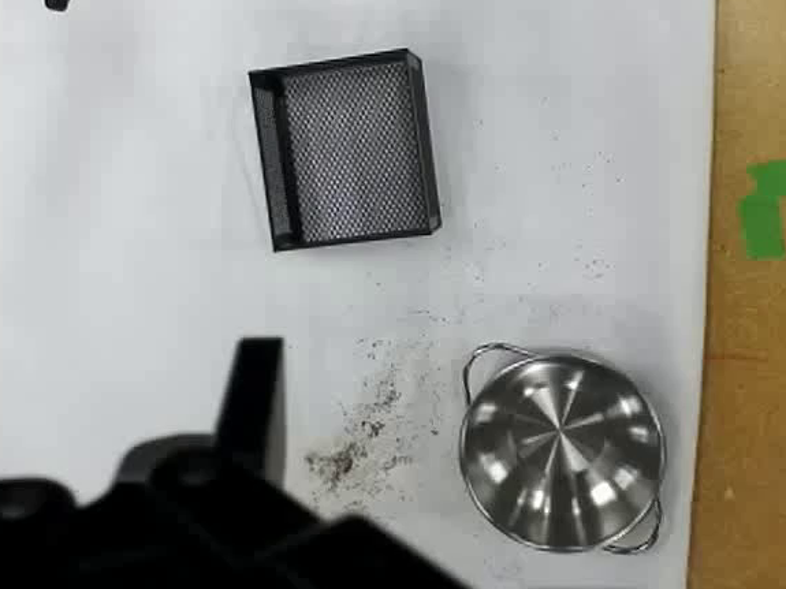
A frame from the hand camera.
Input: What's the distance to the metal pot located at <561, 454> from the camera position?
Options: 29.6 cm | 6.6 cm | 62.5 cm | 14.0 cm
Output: 62.5 cm
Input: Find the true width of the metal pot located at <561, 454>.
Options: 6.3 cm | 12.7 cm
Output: 12.7 cm
